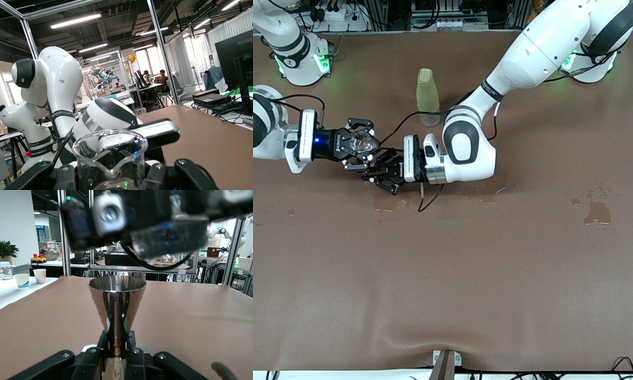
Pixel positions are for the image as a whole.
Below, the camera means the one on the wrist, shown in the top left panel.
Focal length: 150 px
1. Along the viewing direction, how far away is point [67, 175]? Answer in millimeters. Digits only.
102
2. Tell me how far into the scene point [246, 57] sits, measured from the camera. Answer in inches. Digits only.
33.5
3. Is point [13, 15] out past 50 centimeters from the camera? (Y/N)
Y.
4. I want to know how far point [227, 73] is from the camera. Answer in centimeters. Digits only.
103.8
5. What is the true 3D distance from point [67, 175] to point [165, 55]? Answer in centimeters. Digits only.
142.5
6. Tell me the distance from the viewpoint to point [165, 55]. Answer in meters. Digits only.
1.407
